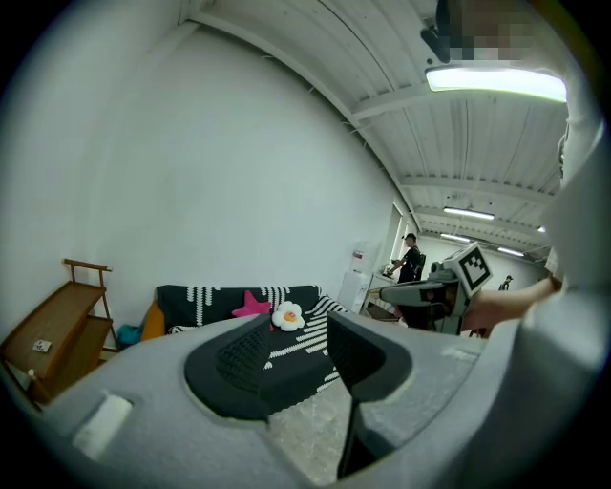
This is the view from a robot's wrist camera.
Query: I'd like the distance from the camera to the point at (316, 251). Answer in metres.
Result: 1.63 m from the camera.
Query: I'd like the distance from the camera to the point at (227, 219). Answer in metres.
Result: 0.99 m from the camera.
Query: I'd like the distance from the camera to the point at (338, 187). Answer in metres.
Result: 1.69 m from the camera.
